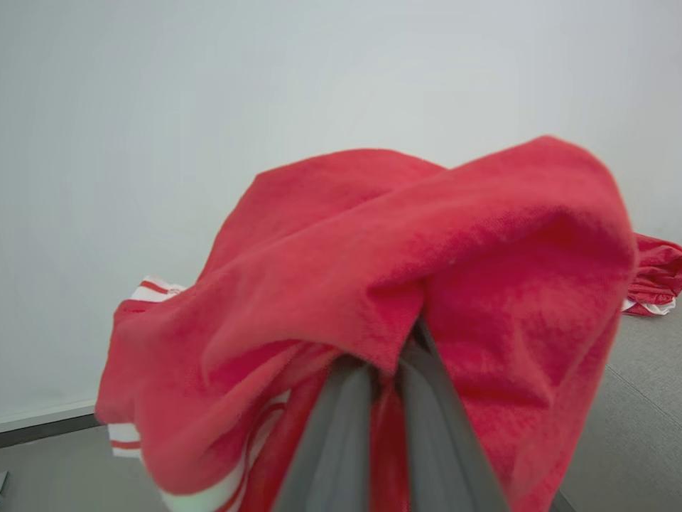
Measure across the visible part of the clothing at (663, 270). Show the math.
True size ≈ 11.5 cm
Edges: (654, 316), (669, 242)
Size in the image = √((669 − 654)² + (316 − 242)²) = 76 px
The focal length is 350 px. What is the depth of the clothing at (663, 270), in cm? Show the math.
Distance = focal length × true size / size in the image = 350 × 11.5 / 76 = 53.0 cm
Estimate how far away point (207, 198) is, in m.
0.557
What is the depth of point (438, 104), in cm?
63.2
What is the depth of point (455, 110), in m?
0.651
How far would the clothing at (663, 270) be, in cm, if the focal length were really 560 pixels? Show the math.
Distance = focal length × true size / size in the image = 560 × 11.5 / 76 = 84.7 cm
